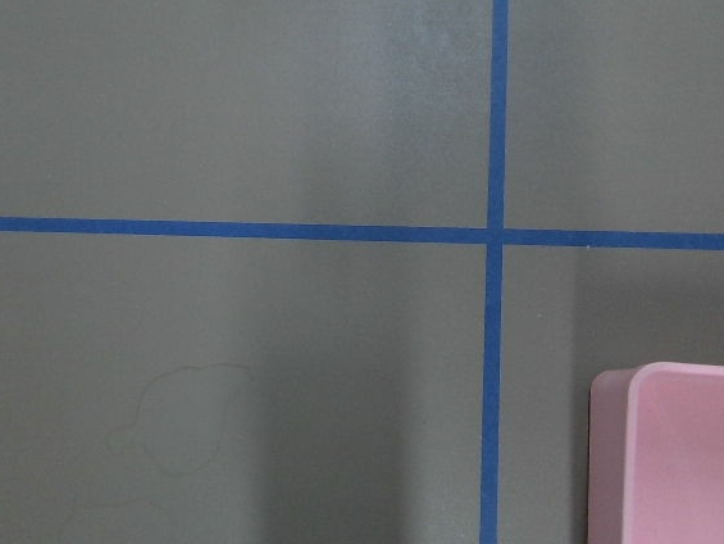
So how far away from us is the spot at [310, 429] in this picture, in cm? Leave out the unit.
38.2

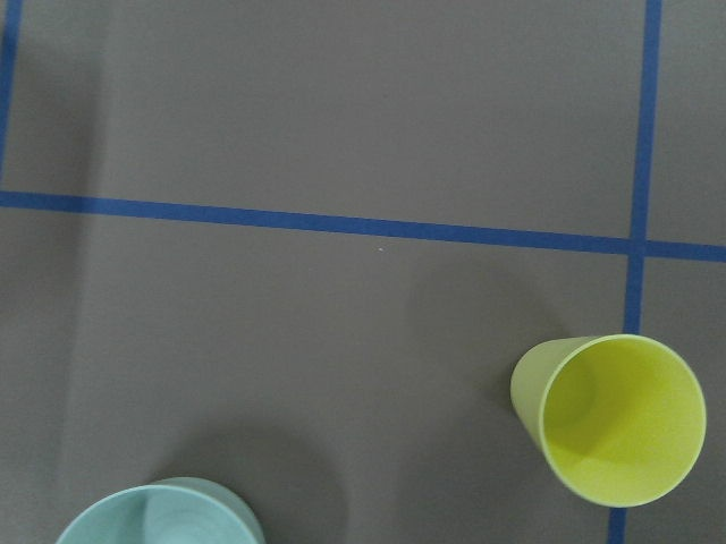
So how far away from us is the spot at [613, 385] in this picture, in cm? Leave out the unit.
29.2

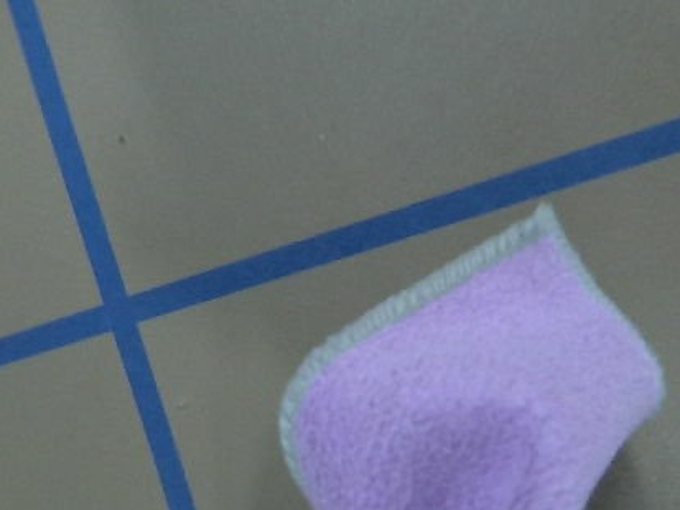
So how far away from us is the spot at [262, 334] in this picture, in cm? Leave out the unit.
26.4

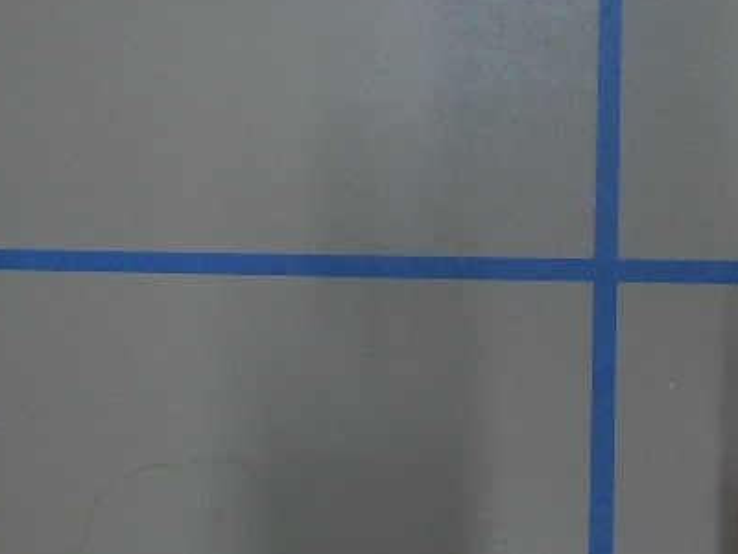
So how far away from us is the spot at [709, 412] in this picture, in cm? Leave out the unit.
35.7

